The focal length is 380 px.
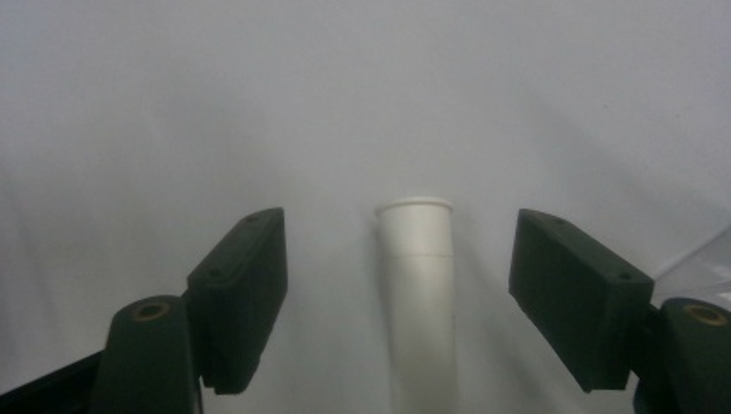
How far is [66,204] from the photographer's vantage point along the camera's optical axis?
0.164 m

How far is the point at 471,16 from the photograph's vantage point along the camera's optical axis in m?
0.165

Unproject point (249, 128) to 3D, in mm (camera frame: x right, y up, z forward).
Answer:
(-50, 35, 163)

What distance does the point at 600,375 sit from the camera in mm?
71

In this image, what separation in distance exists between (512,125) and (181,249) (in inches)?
5.54

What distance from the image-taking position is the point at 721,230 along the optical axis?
125 mm

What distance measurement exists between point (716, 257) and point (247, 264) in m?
0.148

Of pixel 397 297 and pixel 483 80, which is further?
pixel 483 80

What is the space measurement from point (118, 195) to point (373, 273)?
0.384ft

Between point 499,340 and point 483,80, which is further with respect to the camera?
point 483,80

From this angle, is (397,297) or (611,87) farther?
(611,87)

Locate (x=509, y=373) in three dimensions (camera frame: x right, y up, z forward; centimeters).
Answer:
(4.7, -5.4, 12.1)

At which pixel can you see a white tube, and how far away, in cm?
(419,285), 11.2 cm

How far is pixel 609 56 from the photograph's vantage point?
150 mm

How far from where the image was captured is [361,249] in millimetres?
140

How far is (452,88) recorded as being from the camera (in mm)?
155

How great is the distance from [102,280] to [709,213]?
227 millimetres

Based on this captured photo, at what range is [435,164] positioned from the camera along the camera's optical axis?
0.146 m
